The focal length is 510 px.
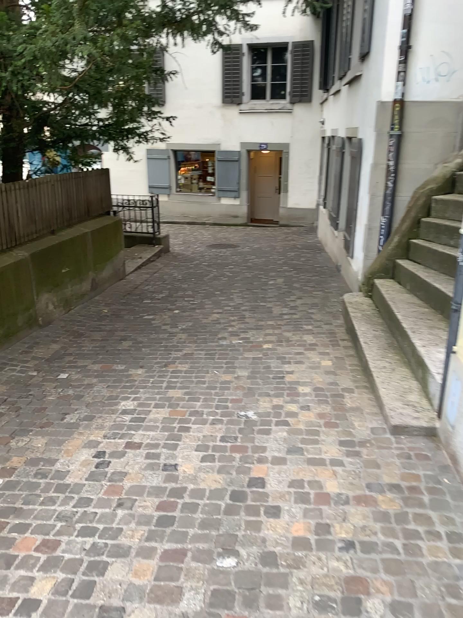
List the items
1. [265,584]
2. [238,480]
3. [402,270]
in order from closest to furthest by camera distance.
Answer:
[265,584], [238,480], [402,270]

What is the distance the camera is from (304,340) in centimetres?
468

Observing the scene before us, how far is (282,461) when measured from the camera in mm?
2768

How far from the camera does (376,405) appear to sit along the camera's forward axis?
11.0 feet

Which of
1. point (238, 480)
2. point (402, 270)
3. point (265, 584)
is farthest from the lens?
point (402, 270)

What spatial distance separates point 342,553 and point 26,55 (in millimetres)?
3064

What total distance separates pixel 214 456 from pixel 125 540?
74cm

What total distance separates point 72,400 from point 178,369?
0.88 metres

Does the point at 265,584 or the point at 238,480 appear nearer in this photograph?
the point at 265,584

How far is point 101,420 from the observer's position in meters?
3.29

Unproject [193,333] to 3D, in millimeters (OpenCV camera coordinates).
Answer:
(-366, 300, 4988)

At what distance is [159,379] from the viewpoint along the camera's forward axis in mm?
3920

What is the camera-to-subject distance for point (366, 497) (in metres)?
2.43

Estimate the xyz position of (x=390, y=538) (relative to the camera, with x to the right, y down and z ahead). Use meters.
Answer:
(0.67, 0.99, 2.15)

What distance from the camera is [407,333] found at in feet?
12.5

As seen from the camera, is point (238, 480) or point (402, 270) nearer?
point (238, 480)

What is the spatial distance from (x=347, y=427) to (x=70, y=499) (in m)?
1.61

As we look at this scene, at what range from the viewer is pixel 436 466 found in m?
2.68

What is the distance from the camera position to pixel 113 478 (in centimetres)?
266

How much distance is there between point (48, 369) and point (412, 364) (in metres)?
2.81

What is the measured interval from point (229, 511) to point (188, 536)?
23 centimetres

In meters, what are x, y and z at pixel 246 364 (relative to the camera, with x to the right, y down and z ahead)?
(0.12, 0.50, 4.15)
